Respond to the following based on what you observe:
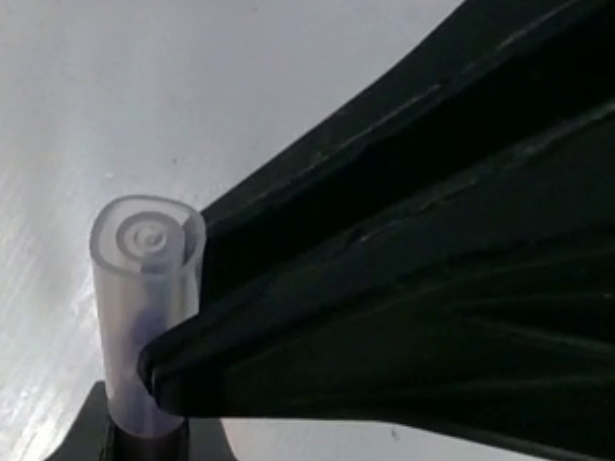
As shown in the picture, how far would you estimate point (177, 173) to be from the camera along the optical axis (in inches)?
9.87

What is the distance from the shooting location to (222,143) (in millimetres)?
253

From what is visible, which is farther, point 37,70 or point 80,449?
point 37,70

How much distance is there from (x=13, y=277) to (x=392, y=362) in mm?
183

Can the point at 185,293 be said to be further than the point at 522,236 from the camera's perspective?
Yes

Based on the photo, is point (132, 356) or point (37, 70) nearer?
point (132, 356)

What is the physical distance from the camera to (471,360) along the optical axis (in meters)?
0.09

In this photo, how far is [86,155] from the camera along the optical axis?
0.786ft

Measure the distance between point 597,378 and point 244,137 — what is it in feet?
0.56

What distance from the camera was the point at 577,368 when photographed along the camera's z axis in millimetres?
96

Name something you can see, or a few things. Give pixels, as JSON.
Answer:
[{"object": "clear cap", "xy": [145, 283]}]

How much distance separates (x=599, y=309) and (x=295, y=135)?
0.603 ft

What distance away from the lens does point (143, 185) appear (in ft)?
0.81

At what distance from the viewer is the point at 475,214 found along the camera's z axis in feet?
0.25

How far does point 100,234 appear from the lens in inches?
3.56

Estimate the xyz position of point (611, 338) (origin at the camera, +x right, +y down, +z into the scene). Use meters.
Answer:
(0.031, 0.011, 0.087)

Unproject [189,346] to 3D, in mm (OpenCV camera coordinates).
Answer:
(-14, 14, 93)

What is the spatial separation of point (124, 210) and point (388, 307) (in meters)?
0.03
